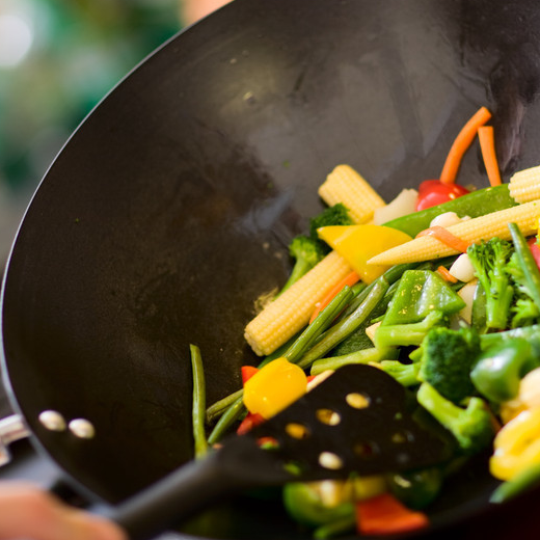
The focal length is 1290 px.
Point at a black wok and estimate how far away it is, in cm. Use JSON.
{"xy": [373, 108], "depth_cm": 66.8}
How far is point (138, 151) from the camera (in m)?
0.643
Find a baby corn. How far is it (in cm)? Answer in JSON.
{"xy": [465, 234], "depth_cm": 59.1}
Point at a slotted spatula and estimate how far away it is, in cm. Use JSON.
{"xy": [298, 451], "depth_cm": 48.1}
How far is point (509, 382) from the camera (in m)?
0.495
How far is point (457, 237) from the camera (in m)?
0.594
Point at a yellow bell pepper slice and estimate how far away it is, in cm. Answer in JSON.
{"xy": [535, 436], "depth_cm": 48.4}
